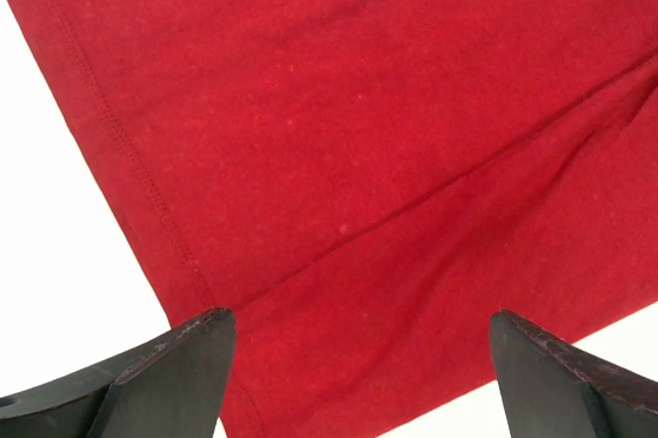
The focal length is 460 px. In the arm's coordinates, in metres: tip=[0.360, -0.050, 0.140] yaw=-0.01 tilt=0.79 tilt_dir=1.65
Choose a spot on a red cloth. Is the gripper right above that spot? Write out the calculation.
Red cloth: pixel (367, 164)
Spot straight below the gripper: (390, 271)
Gap right in the image ≈ -0.013 m
Gap up in the image ≈ 0.062 m
Image right, in the arm's axes = (cos(yaw), sin(yaw)) = (cos(-0.01), sin(-0.01)) = (1.000, -0.010)
Image up, in the arm's axes = (-sin(yaw), cos(yaw)) = (0.010, 1.000)
Move = gap right × image right + gap up × image up = -0.013 × (1.000, -0.010) + 0.062 × (0.010, 1.000) = (-0.012, 0.062) m
New position = tip + move = (0.360, -0.050) + (-0.012, 0.062) = (0.348, 0.012) m
Length of the move = √((-0.012)² + 0.062²) = 0.063 m
Lined up (within 0.02 m)? 0.063 ≥ 0.02, so no
